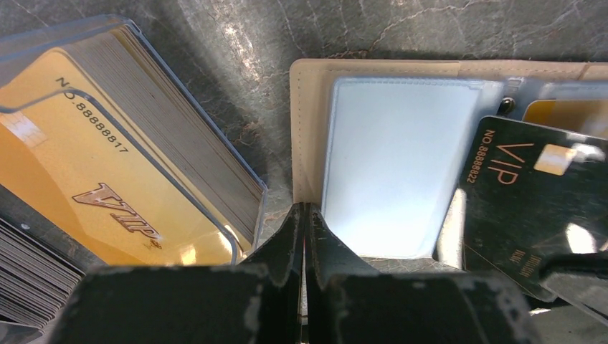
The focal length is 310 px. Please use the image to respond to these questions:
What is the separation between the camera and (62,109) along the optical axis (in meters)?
0.086

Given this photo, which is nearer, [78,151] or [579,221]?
[78,151]

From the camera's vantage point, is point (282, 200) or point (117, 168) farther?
point (282, 200)

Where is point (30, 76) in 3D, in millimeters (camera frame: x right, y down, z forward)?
(-73, -26, 81)

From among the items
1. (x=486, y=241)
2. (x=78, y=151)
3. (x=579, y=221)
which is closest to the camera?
(x=78, y=151)

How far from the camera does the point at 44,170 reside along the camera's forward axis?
0.321 feet

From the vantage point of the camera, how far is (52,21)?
10.7 cm

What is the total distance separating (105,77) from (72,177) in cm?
3.7

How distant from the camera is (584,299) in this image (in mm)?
122

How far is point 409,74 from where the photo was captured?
4.36 inches

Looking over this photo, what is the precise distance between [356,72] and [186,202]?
7.4 centimetres

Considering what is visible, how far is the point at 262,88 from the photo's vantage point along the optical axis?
0.118 metres

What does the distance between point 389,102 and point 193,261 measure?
97mm

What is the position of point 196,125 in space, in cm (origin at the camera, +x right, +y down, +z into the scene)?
(-4.3, -1.8, 11.8)

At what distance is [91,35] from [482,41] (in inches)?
4.89

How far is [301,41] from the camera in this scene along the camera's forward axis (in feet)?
0.355

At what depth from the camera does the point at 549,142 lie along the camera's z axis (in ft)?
0.349

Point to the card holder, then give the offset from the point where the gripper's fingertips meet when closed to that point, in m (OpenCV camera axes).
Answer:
(395, 165), offset (0.038, -0.022, -0.021)

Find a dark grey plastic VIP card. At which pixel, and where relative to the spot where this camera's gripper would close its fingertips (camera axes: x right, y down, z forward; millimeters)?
(523, 194), offset (85, -10, -30)
